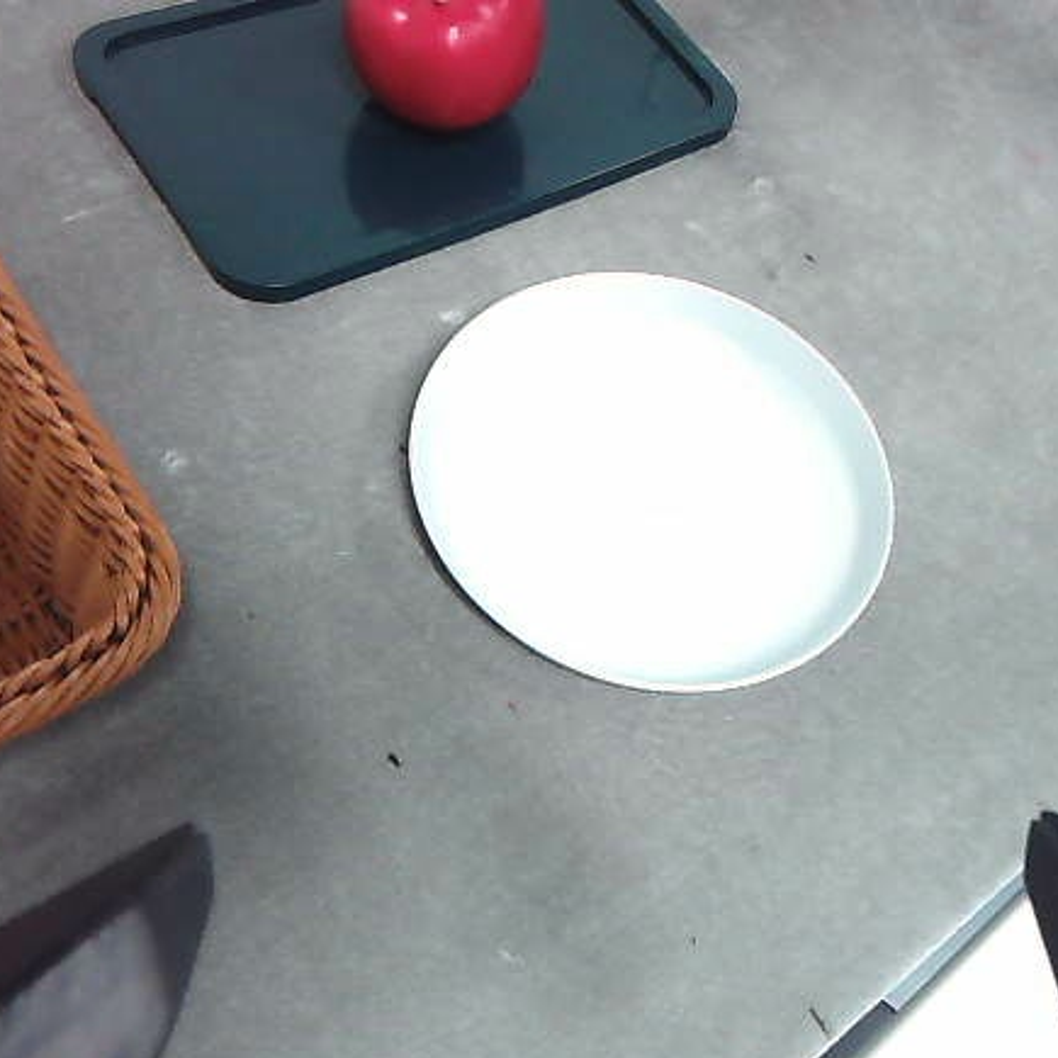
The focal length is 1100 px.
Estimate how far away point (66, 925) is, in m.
0.098
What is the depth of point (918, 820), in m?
0.388
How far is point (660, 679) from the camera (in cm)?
38.7
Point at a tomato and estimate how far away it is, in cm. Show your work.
Location: (448, 54)
Opposite edges: (356, 65), (536, 65)
Span in the image = 536 - 356 = 180 px
Actual span ≈ 7.5 cm
Distance from the camera = focal length * actual span / span in the image = 1100 * 7.5 / 180 = 45.8 cm
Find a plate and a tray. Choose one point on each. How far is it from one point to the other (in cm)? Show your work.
Plate: pixel (653, 477), depth ≈ 43.0 cm
Tray: pixel (268, 171), depth ≈ 46.2 cm
Gap across the image ≈ 20.6 cm
Depth gap = 46.2 - 43.0 = 3.2 cm
Straight-line distance = sqrt(gap across the image^2 + depth gap^2) = sqrt(20.6^2 + 3.2^2) = 20.8 cm
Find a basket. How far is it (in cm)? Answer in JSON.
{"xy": [59, 521], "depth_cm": 33.3}
